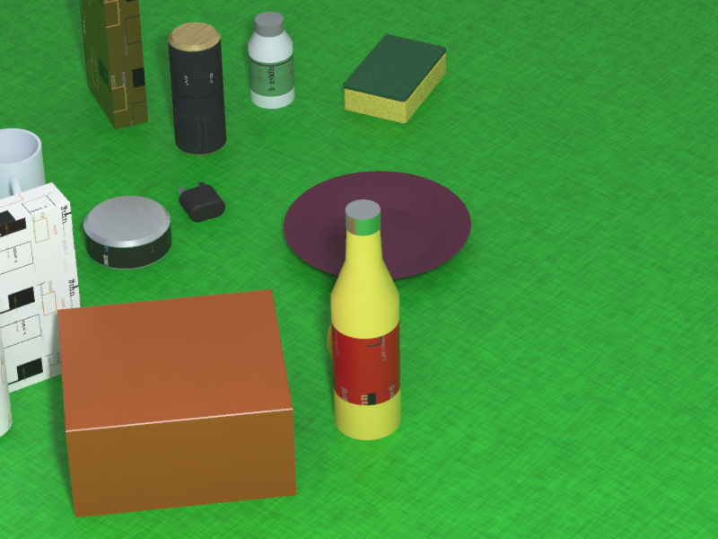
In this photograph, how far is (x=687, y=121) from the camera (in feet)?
9.19

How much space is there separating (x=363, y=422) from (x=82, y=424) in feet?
0.87

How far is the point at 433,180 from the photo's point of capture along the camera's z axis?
272.5cm

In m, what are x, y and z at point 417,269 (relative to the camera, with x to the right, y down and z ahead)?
(0.057, 0.000, 2.576)

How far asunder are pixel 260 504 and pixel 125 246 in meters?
0.37

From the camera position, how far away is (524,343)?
2.50 m

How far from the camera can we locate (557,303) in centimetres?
255.4

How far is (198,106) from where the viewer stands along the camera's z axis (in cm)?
272.7

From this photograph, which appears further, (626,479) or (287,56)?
(287,56)

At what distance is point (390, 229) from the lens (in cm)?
265.0

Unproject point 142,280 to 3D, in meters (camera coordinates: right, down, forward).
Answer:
(-0.210, 0.011, 2.596)

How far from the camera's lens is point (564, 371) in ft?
8.11

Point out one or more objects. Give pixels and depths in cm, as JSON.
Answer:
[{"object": "charger", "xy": [201, 202], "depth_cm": 266.4}, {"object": "bottle", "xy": [271, 63], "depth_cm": 280.4}]

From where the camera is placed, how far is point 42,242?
7.840 feet

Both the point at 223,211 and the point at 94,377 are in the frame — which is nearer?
the point at 94,377

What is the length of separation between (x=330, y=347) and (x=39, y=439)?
277mm

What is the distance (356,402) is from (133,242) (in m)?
0.34

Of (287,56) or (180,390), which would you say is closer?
(180,390)
